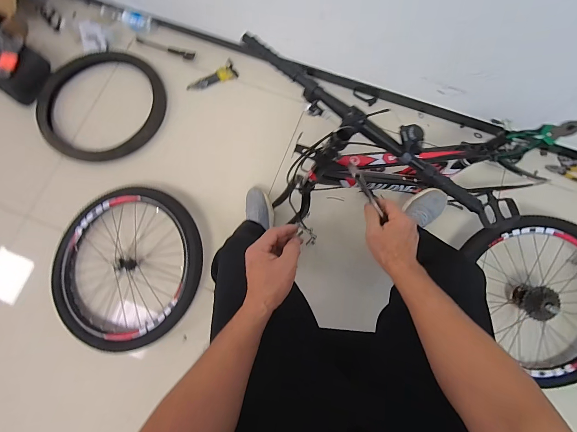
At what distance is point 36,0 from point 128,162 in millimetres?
818

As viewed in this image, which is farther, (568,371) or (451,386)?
(568,371)

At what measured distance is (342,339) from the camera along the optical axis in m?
0.535

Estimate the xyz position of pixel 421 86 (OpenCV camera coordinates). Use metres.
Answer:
(0.489, -0.474, 1.072)

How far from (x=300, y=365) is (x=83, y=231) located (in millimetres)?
939

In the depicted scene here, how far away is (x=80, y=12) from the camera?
124.2cm

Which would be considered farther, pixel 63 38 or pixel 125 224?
pixel 63 38

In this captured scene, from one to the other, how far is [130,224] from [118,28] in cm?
84.6

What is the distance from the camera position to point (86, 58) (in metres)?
1.216

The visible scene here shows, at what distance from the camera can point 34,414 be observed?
47.1cm

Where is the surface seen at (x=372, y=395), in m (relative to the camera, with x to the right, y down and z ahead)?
(0.137, 0.296, 0.481)

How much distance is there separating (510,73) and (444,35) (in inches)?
10.36

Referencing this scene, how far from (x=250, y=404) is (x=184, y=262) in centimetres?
55.1

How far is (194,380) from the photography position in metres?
0.347

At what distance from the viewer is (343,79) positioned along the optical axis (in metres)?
1.168

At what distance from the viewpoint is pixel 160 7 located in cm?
117.2

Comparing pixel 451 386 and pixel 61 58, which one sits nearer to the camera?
pixel 451 386

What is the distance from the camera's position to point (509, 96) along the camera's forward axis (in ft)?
3.377

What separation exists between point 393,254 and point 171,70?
46.01 inches

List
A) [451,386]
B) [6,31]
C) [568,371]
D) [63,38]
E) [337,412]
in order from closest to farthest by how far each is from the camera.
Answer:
[451,386]
[337,412]
[568,371]
[6,31]
[63,38]

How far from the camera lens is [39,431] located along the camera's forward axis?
0.473 meters

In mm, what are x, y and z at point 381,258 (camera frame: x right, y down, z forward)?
(153, 70, 485)

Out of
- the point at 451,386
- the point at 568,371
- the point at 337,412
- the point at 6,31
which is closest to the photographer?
the point at 451,386
